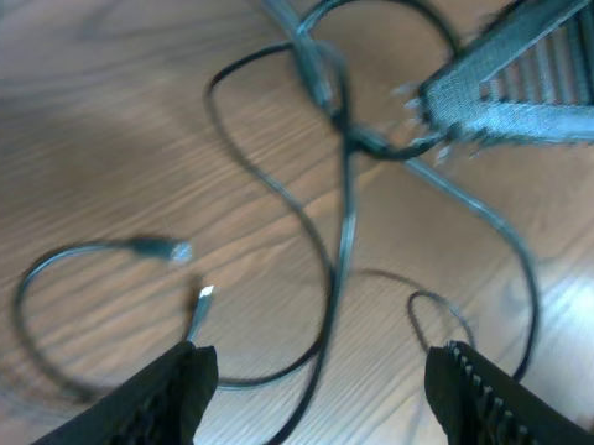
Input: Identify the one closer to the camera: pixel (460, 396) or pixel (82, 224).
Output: pixel (460, 396)
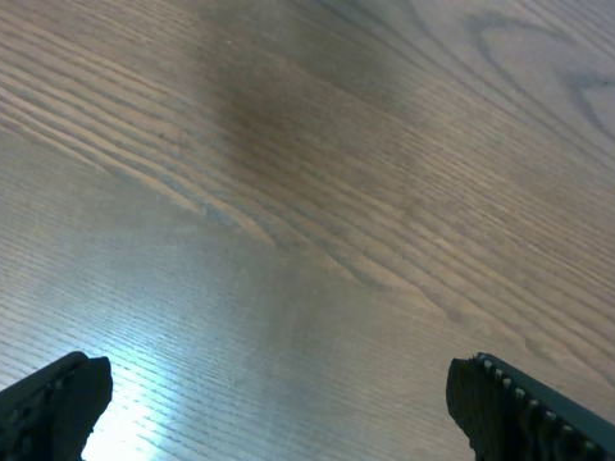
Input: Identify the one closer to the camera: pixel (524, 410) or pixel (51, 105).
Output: pixel (524, 410)
